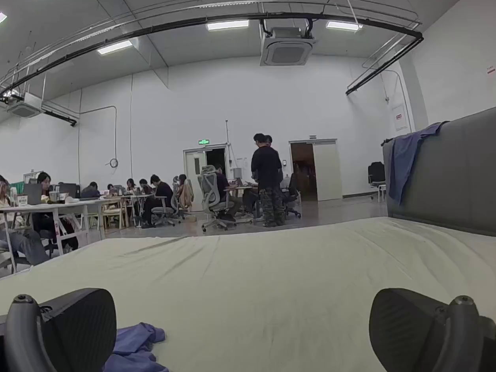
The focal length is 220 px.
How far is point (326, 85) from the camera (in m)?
7.32
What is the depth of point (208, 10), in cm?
460.8
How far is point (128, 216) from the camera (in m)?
5.14
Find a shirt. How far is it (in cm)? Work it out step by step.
Location: (265, 163)
Edges: (262, 146), (270, 187)
Size in pixels = √((270 - 262)² + (187 - 146)²) = 42 px
Physical size ≈ 70.8 cm
Depth = focal length · physical size / size in pixels = 220 · 70.8 / 42 = 370.9 cm
